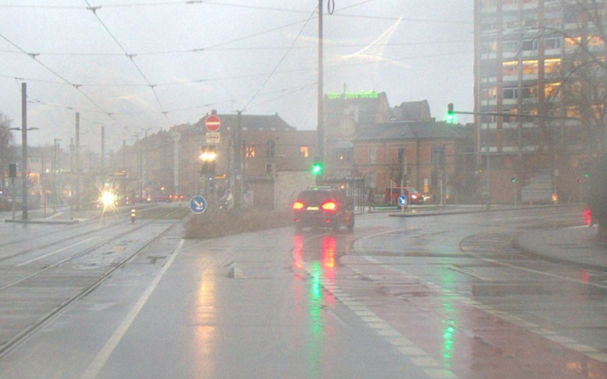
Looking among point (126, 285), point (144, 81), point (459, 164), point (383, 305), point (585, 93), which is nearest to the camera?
point (383, 305)

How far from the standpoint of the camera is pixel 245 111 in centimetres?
3707

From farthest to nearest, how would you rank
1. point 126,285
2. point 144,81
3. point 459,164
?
1. point 459,164
2. point 144,81
3. point 126,285

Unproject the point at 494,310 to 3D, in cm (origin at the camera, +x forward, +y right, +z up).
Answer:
(1449, 260, -158)

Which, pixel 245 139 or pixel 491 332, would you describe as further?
pixel 245 139

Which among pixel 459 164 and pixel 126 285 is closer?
pixel 126 285

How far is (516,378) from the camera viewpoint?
9015 mm

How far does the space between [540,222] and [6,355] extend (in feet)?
51.5

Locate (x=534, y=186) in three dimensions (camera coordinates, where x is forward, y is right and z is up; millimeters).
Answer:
(23407, 5088, 69)

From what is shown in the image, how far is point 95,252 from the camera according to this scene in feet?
119

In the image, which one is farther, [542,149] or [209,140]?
[209,140]

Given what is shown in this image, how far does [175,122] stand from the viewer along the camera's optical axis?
4110 centimetres

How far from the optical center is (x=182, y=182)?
36886mm

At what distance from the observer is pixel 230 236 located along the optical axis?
3704cm

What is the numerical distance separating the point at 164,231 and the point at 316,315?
19.7 ft

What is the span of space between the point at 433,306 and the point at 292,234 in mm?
22094

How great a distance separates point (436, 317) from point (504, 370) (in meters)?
4.08

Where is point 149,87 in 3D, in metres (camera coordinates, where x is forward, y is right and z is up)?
(40.86, -6.01, 3.79)

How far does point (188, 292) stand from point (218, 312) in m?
1.23

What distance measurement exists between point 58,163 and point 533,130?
49251 mm

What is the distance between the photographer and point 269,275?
1458 inches

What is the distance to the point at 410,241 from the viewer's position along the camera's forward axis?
64012mm

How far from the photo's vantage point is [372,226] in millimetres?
64219
